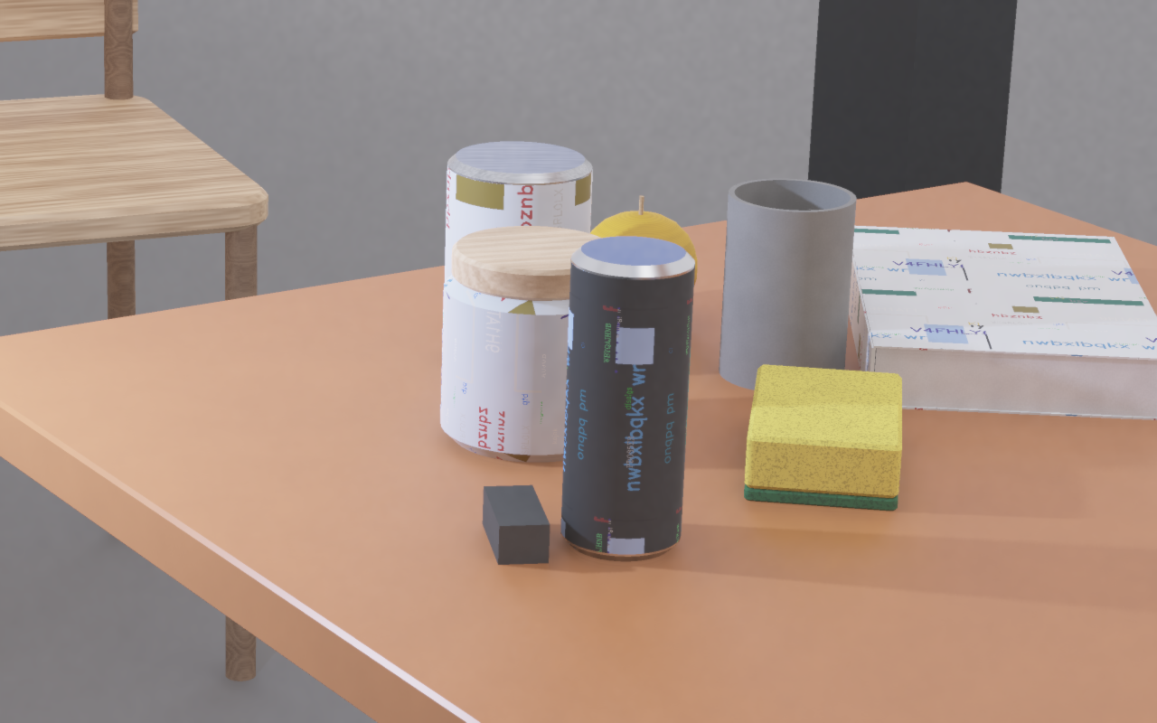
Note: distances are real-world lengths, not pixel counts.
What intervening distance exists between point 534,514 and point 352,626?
0.114 metres

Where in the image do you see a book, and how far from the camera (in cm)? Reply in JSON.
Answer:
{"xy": [1004, 322], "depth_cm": 151.8}

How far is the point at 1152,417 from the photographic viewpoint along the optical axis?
148.0 cm

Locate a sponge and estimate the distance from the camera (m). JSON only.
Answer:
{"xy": [824, 438], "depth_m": 1.341}

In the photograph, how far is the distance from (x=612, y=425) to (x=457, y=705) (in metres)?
0.172

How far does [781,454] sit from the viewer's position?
1340mm

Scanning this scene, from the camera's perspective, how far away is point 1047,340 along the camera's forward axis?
149.1 cm

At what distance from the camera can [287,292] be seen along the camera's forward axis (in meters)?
1.632

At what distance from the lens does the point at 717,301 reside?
1.646 m

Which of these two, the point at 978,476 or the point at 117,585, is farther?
the point at 117,585

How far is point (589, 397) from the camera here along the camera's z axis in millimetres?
1253

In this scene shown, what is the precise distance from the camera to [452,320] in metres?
1.383

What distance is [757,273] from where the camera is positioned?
1482 mm

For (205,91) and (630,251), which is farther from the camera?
(205,91)

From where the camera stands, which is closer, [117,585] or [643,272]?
[643,272]

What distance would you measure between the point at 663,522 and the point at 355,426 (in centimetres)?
21.6

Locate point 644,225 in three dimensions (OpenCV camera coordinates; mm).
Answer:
(36, -73, 1578)

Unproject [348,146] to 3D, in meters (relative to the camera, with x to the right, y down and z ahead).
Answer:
(-0.360, -0.336, 4.595)

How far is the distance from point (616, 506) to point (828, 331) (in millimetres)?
269
